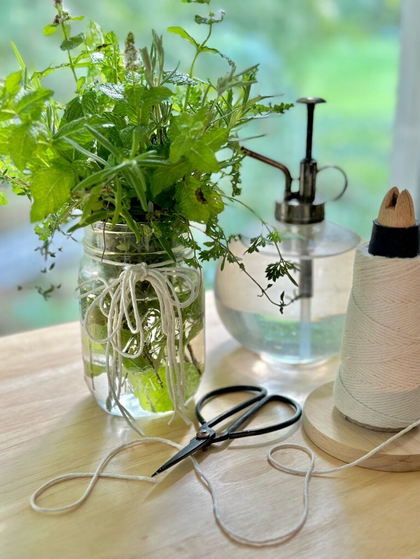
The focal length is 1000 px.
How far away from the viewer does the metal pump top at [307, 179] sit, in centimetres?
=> 68.9 cm.
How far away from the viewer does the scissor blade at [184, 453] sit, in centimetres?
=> 60.8 cm.
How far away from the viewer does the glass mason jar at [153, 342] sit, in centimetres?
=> 62.3 cm.
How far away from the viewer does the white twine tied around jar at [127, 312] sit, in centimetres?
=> 60.0 cm.
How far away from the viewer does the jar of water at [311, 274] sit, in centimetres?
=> 71.3 cm.
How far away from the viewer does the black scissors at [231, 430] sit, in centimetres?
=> 64.0 cm.
